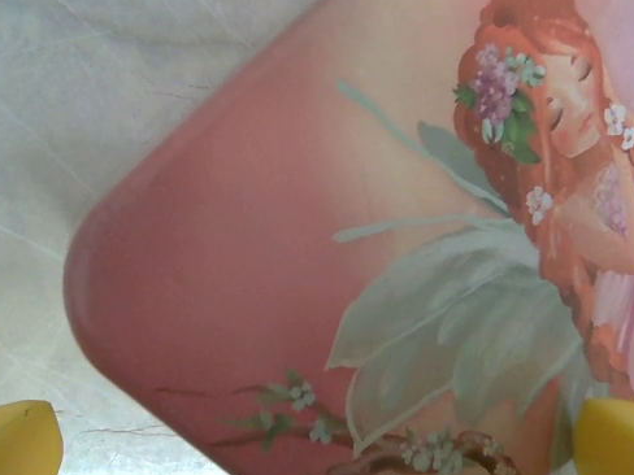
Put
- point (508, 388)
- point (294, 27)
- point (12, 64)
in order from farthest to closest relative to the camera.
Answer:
point (294, 27) > point (12, 64) > point (508, 388)

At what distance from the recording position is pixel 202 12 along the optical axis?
138 mm

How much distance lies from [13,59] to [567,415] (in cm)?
14.2

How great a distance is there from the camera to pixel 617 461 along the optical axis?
8.2cm

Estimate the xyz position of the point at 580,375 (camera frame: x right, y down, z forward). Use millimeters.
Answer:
(48, 25, 93)

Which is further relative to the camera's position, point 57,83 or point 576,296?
point 57,83

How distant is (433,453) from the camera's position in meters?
0.083

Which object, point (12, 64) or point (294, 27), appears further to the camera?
point (294, 27)

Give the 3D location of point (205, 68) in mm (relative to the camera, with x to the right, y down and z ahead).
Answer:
(-31, -47, 140)

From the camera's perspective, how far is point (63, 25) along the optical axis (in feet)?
0.405

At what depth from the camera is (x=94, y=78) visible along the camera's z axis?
5.03 inches

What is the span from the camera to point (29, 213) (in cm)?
12.5

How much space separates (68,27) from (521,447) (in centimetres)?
13.6

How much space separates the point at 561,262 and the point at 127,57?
4.45 inches

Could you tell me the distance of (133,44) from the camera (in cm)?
13.1

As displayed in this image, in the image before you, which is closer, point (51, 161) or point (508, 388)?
point (508, 388)

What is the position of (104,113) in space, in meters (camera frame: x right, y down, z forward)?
(-0.055, -0.032, 0.130)

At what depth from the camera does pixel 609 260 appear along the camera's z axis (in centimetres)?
9.6

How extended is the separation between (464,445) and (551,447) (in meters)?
0.019

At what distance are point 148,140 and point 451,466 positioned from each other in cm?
10.5

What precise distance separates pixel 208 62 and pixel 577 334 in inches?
4.40

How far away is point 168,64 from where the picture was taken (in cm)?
13.5

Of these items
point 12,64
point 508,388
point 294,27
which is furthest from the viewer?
point 294,27
